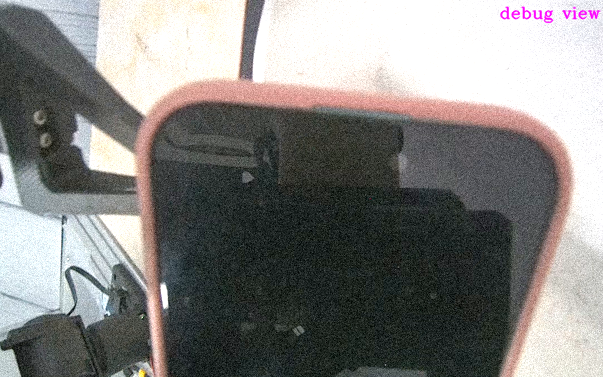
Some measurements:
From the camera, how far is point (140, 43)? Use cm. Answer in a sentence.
It's about 45.5 centimetres away.
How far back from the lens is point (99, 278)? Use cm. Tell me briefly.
56.6 centimetres, roughly.
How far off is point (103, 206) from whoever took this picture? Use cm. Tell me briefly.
Looks like 14.3 centimetres.
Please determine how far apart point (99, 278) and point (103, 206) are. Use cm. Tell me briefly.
Straight line: 48.9 centimetres.
